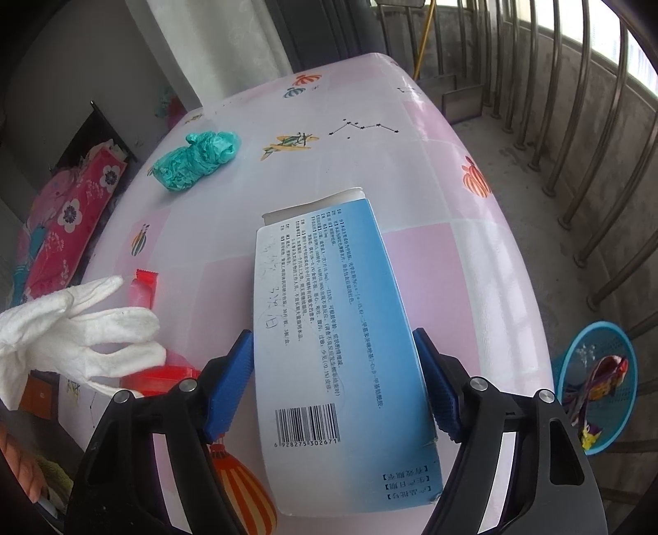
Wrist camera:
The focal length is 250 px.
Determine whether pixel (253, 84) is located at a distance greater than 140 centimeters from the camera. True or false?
false
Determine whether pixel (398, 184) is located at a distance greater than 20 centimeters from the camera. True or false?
false
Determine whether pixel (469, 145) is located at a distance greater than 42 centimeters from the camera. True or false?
true
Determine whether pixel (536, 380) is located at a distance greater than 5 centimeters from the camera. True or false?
true
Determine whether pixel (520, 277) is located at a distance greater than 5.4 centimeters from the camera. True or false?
true
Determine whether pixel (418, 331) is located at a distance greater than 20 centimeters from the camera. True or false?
false
